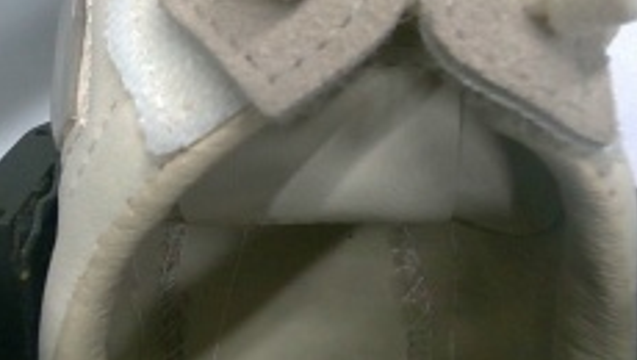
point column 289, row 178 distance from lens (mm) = 68
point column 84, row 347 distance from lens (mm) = 66
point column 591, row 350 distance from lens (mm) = 73
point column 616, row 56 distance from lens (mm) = 159
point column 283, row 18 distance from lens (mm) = 60
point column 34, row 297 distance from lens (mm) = 72
